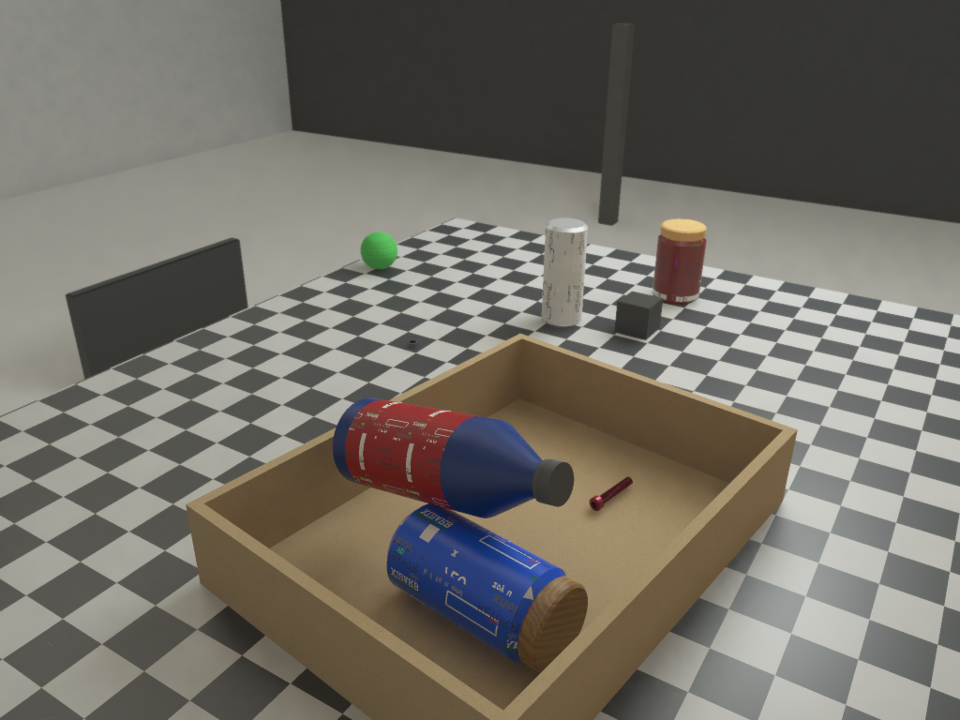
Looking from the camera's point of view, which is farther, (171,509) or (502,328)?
(502,328)

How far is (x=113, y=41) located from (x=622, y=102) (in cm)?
261.5

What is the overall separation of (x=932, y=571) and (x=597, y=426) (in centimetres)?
31.8

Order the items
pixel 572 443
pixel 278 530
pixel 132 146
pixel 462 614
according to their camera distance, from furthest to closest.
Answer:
pixel 132 146
pixel 572 443
pixel 278 530
pixel 462 614

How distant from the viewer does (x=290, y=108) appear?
17.424 ft

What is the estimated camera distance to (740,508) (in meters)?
0.64

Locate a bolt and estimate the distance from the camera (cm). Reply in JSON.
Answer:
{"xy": [609, 494], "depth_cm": 72.4}

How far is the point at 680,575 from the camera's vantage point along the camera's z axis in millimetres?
574

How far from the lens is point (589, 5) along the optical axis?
13.408ft

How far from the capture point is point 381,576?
2.100ft

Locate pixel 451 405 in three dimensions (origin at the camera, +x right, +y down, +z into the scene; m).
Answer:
(-0.028, 0.044, 0.803)

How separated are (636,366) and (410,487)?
45.7cm

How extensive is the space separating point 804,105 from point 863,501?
348.2cm

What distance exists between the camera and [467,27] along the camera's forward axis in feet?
14.65

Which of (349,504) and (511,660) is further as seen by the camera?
(349,504)

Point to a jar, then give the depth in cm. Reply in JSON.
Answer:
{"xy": [680, 261], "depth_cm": 111.3}

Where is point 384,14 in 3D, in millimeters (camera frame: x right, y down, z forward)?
(-544, -1973, 4695)

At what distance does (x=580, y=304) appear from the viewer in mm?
1068

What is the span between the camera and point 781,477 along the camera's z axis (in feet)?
2.33
